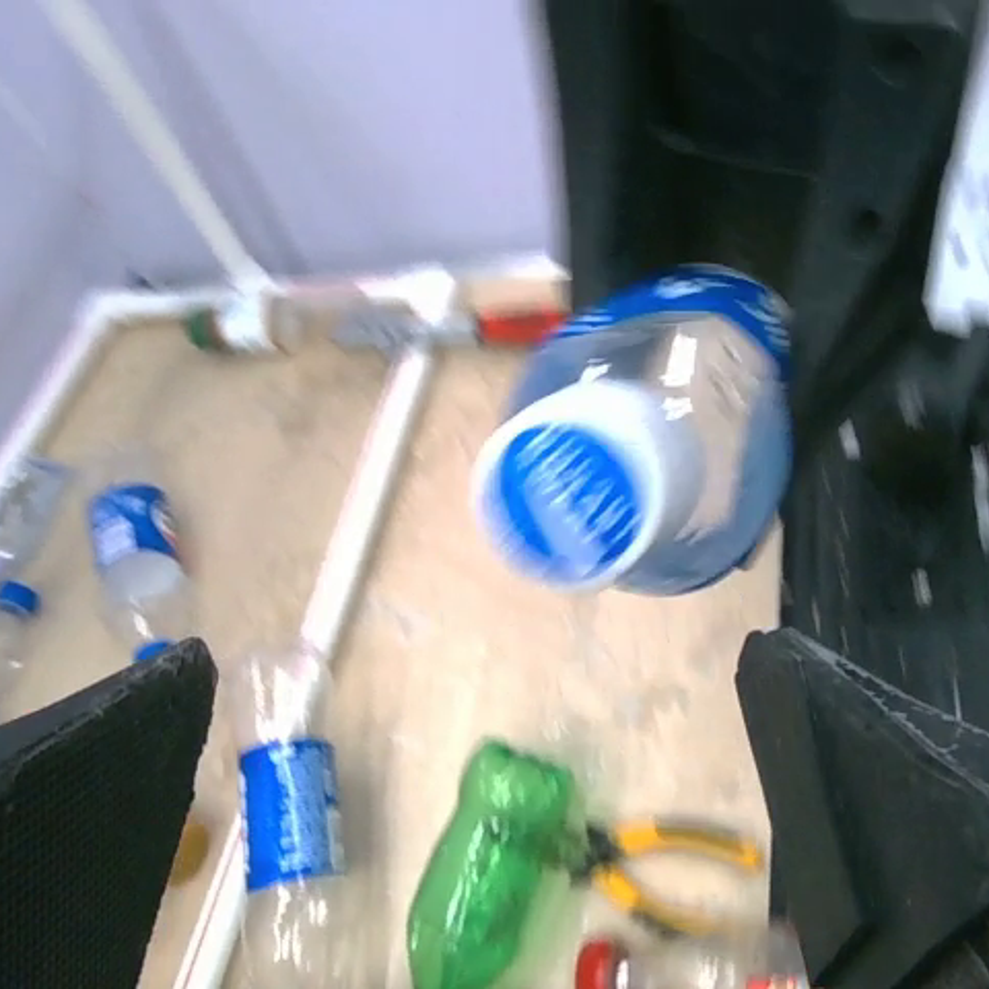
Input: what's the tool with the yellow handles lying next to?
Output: It's next to a shiny green plastic item that looks like a crumpled bottle.
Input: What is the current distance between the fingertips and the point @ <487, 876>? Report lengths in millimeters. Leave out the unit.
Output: 358
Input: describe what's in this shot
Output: A blurry wrist-cam view of a light wood-look surface with white strips across it, scattered plastic bottles, a yellow-handled tool, a clear bottle with a white and blue end held up close by a black mechanism, and dark gripper fingers at the edges.
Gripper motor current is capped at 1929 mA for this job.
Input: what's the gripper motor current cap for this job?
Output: The cap is 1929 mA.
